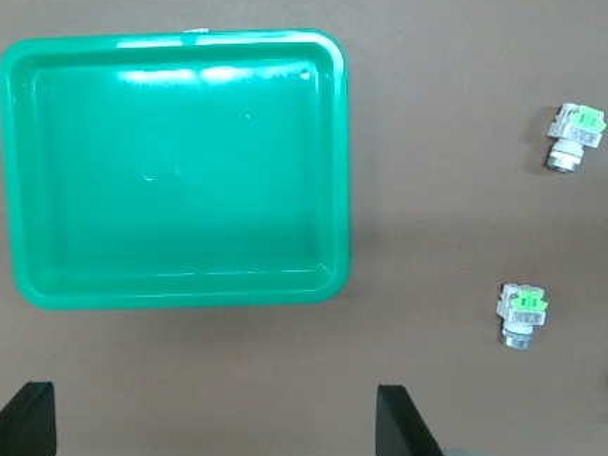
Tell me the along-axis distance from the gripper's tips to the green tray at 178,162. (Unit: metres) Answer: Approx. 0.394 metres
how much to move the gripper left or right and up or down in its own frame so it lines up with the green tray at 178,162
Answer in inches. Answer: 2.6 inches to the left and 2.2 inches up
